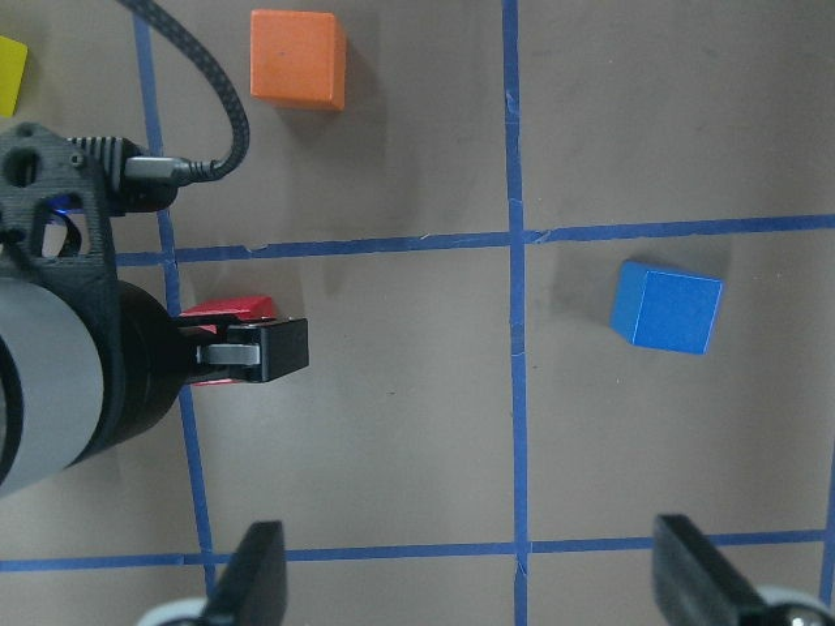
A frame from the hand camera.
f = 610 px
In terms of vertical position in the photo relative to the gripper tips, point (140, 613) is further down.
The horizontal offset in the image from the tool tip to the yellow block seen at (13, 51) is 27.6 cm to the left.
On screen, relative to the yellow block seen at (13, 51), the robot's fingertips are lower.
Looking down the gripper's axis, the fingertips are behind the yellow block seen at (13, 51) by 25.3 cm.
